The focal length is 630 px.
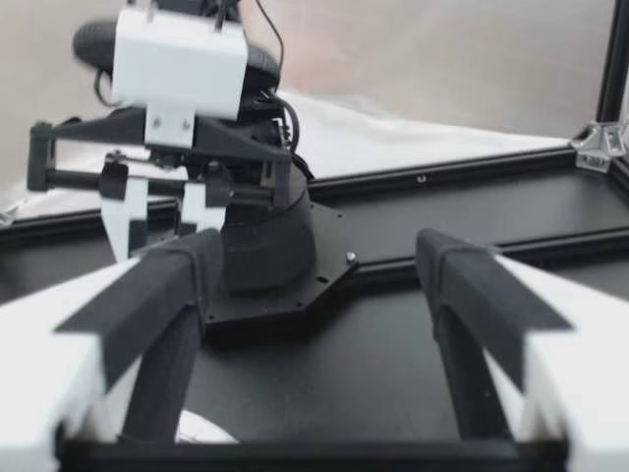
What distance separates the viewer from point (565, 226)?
2.100 feet

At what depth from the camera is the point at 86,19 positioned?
0.674 meters

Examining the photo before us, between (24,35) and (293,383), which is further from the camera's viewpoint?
(24,35)

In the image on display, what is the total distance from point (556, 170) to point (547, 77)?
0.110 meters

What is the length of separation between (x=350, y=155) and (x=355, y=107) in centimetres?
12.0

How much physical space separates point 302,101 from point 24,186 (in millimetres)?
397

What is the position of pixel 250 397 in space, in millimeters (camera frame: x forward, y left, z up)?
(494, 48, -121)

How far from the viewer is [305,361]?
522mm

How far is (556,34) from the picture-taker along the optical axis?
69.8 centimetres

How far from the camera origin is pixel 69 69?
69.4 cm

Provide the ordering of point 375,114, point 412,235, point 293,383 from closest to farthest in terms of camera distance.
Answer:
1. point 293,383
2. point 412,235
3. point 375,114

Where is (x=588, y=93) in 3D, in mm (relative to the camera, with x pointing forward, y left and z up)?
(718, -318, 174)

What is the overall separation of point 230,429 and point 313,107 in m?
0.554

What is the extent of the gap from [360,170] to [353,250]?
189 mm

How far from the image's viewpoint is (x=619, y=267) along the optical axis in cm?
58.3

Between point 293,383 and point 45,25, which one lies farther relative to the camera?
point 45,25

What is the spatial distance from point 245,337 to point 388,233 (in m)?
0.198

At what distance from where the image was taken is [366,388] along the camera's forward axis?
49.2 cm

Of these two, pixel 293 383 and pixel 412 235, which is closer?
pixel 293 383

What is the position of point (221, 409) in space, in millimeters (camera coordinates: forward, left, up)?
(486, 70, -128)

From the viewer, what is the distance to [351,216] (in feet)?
2.253

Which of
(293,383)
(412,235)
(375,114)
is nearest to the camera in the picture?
(293,383)

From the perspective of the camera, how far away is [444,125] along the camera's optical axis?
2.727ft
